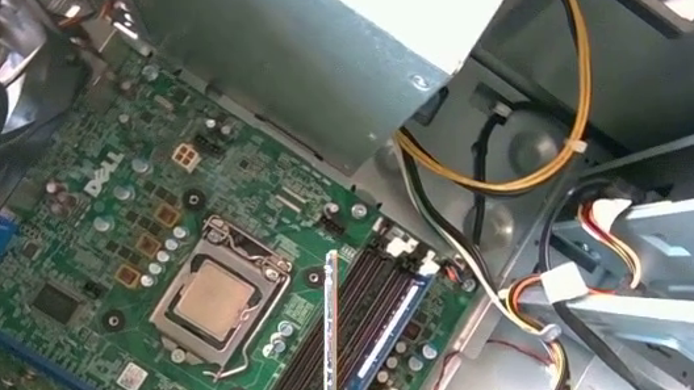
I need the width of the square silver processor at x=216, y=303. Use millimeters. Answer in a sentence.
The square silver processor at x=216, y=303 is approximately 49mm in width.
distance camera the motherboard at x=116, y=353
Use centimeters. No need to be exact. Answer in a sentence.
In camera coordinates, the motherboard at x=116, y=353 has a depth of 27cm.
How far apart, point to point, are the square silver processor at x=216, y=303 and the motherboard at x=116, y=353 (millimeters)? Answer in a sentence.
Between the square silver processor at x=216, y=303 and the motherboard at x=116, y=353, the distance is 58mm.
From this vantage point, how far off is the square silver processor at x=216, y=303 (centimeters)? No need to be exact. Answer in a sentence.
In this image, the depth of the square silver processor at x=216, y=303 is roughly 27cm.
